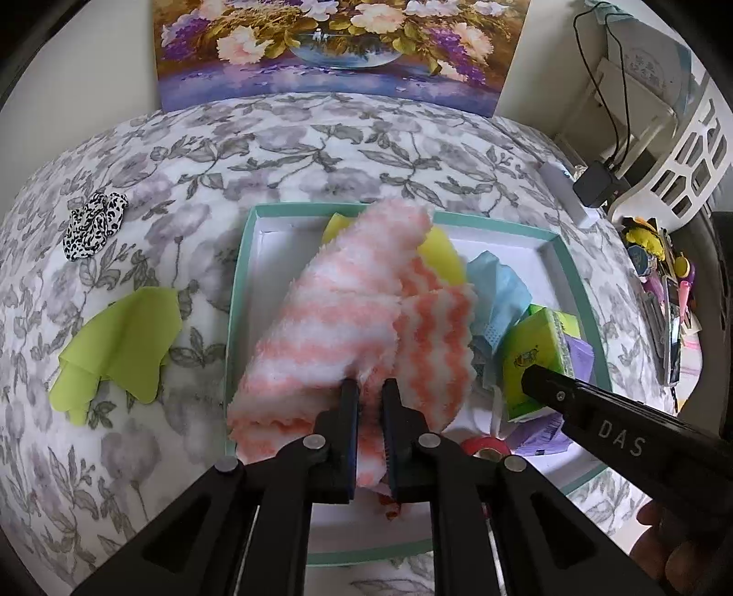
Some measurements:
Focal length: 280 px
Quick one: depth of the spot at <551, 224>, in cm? ~28.6 cm
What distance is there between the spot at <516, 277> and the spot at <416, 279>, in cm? ~9.5 cm
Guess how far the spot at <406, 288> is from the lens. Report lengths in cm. ~14.7 cm
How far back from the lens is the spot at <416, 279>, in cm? ~15.3 cm
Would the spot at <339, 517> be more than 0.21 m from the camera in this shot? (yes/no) no
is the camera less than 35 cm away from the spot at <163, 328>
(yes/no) yes
